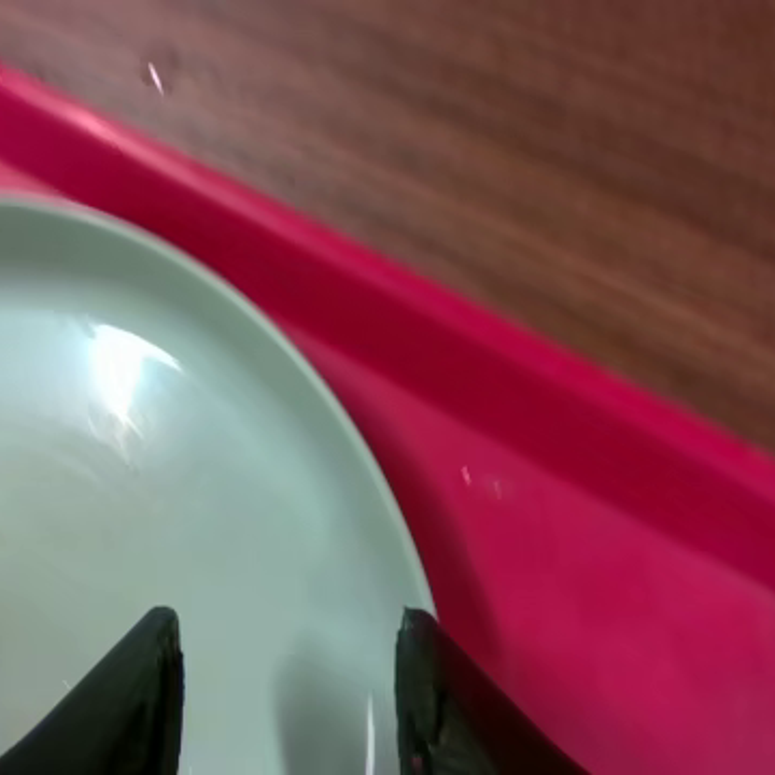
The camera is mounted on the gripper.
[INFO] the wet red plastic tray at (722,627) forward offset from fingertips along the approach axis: 1.2 centimeters
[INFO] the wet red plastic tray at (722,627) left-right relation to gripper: Right
